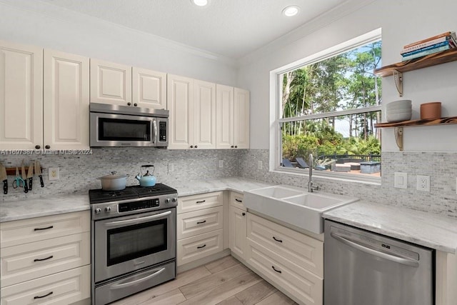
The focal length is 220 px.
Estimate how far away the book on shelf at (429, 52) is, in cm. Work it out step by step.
Opposite edges: (401, 57), (449, 46)
True size: about 34.1 cm
Size in the image = sqrt((449 - 401)^2 + (57 - 46)^2) = 49 px
Depth = focal length * true size / size in the image = 220 * 34.1 / 49 = 153.1 cm
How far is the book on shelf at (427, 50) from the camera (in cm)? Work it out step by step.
Opposite edges: (401, 56), (453, 43)
True size: about 36.4 cm
Size in the image = sqrt((453 - 401)^2 + (56 - 43)^2) = 54 px
Depth = focal length * true size / size in the image = 220 * 36.4 / 54 = 148.3 cm
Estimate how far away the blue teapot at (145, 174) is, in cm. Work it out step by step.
Opposite edges: (145, 164), (145, 186)
True size: about 25.3 cm
Size in the image = 186 - 164 = 22 px
Depth = focal length * true size / size in the image = 220 * 25.3 / 22 = 253.0 cm
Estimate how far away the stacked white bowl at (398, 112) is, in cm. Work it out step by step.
Opposite edges: (385, 111), (412, 111)
True size: about 20.3 cm
Size in the image = 412 - 385 = 27 px
Depth = focal length * true size / size in the image = 220 * 20.3 / 27 = 165.4 cm
